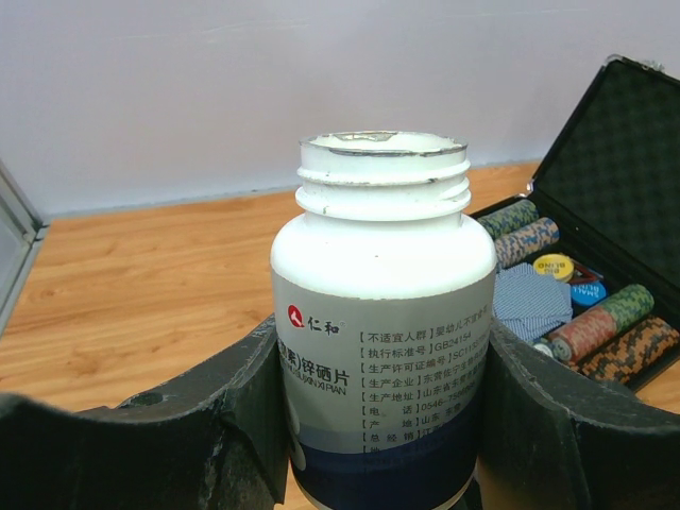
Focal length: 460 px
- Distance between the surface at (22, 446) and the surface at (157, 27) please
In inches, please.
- Best guess: 25.7 in.
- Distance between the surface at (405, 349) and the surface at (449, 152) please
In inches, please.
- Best guess: 1.5 in.
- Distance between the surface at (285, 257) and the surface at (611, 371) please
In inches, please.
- Best guess: 18.2 in.
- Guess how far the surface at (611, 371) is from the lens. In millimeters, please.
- Estimated at 436 mm.
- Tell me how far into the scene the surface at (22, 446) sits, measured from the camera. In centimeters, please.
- About 3.8 cm from the camera.
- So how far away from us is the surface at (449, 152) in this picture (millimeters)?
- Looks like 85 mm.
